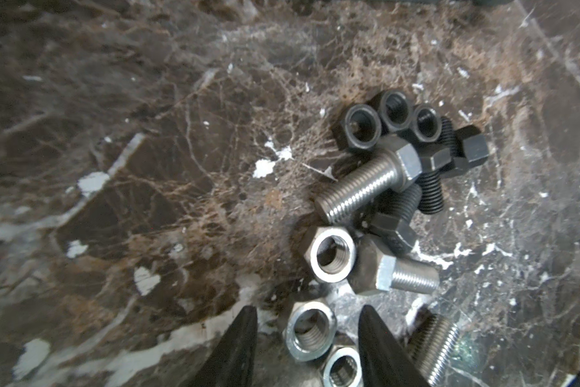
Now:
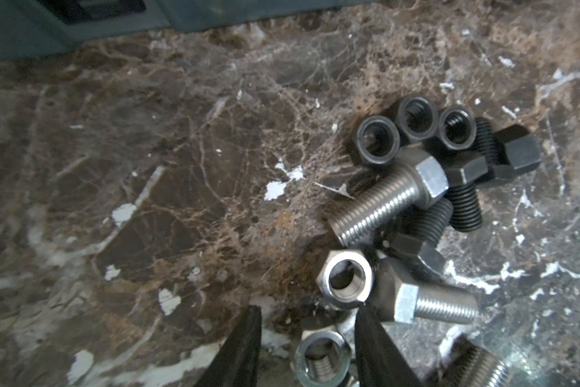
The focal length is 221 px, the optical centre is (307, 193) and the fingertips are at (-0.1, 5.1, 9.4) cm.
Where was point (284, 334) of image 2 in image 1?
[269, 310]
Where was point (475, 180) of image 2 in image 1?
[440, 168]
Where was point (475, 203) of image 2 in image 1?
[439, 189]
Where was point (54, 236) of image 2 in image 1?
out of view
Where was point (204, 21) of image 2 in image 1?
out of view
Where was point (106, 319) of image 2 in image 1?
[67, 302]
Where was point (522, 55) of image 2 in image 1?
[474, 69]
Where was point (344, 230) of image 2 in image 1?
[332, 207]
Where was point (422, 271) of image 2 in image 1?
[397, 245]
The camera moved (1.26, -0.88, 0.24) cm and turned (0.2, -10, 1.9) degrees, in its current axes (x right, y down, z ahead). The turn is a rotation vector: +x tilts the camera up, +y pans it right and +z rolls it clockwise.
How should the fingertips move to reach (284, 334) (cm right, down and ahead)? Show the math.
In image 1: (269, 310)
Lens distortion: small
Corrected for the turn = (269, 310) rotated by (-0.2, 10, -1.9) degrees = (312, 310)
Disparity in x = 312 - 284 = 28 px
Pixels from centre = 312 - 307 = 5 px
Depth = (focal length × move right - pixels from centre × move ahead) / disparity = (221 × 1.26 - 5 × 0.24) / 28 = (278.46 - 1.2) / 28 = 277.26 / 28 = 9.9 cm
Right of the camera ≈ -1.0 cm
Down from the camera ≈ 5.9 cm
Offset = (right, down, depth) - fingertips = (-1.0, 5.9, 9.9) - (-0.1, 5.1, 9.4) = (-0.9, 0.8, 0.5) cm
Between the fingers? yes
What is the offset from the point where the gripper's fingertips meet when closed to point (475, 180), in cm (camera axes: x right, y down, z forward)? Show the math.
In image 1: (440, 168)
Lens distortion: small
Corrected for the turn = (440, 168) rotated by (-0.2, 10, -1.9) degrees = (498, 160)
Disparity in x = 498 - 475 = 23 px
Pixels from centre = 498 - 307 = 191 px
Depth = (focal length × move right - pixels from centre × move ahead) / disparity = (221 × 1.26 - 191 × 0.24) / 23 = (278.46 - 45.84) / 23 = 232.62 / 23 = 10.1 cm
Right of the camera = (x - centre x) × depth / focal length = (475 - 307) × 10.1 / 221 = 7.7 cm
Down from the camera = (y - centre y) × depth / focal length = (180 - 193) × 10.1 / 221 = -0.6 cm
Offset = (right, down, depth) - fingertips = (7.7, -0.6, 10.1) - (-0.1, 5.1, 9.4) = (7.8, -5.7, 0.7) cm
Between the fingers? no
